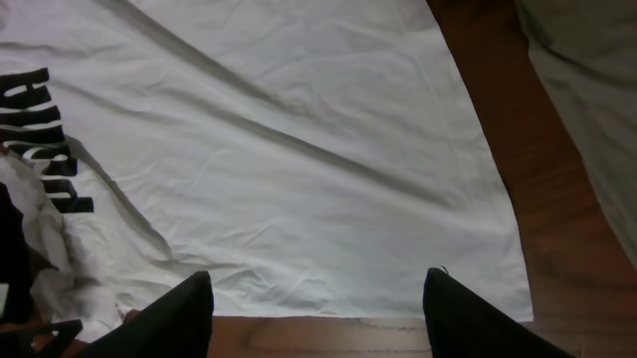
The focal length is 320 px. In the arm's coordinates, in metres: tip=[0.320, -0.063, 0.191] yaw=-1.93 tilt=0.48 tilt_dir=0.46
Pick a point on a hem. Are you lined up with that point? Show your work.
Hem: pixel (318, 299)
Where the gripper would land: (399, 194)
Offset right in the picture ≈ -0.075 m
Offset up in the picture ≈ -0.111 m
Picture right, in the arm's axes = (cos(yaw), sin(yaw)) = (cos(-1.93), sin(-1.93)) = (-0.352, -0.936)
Picture up, in the arm's axes = (-sin(yaw), cos(yaw)) = (0.936, -0.352)
Move = offset right · picture right + offset up · picture up = -0.075 · (-0.352, -0.936) + (-0.111) · (0.936, -0.352) = (-0.077, 0.109) m
New position = tip + move = (0.320, -0.063) + (-0.077, 0.109) = (0.243, 0.046) m
Length of the move = √((-0.077)² + 0.109²) = 0.133 m
Lined up (within 0.02 m)? 0.133 ≥ 0.02, so no
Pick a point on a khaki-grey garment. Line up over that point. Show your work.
Khaki-grey garment: pixel (587, 99)
Where the gripper would land: (399, 194)
Offset right in the picture ≈ 0.127 m
Offset up in the picture ≈ 0.075 m
Picture right, in the arm's axes = (cos(yaw), sin(yaw)) = (cos(-1.93), sin(-1.93)) = (-0.352, -0.936)
Picture up, in the arm's axes = (-sin(yaw), cos(yaw)) = (0.936, -0.352)
Move = offset right · picture right + offset up · picture up = 0.127 · (-0.352, -0.936) + 0.075 · (0.936, -0.352) = (0.025, -0.145) m
New position = tip + move = (0.320, -0.063) + (0.025, -0.145) = (0.345, -0.208) m
Length of the move = √(0.025² + (-0.145)²) = 0.147 m
Already lined up (within 0.02 m)? 0.147 ≥ 0.02, so no
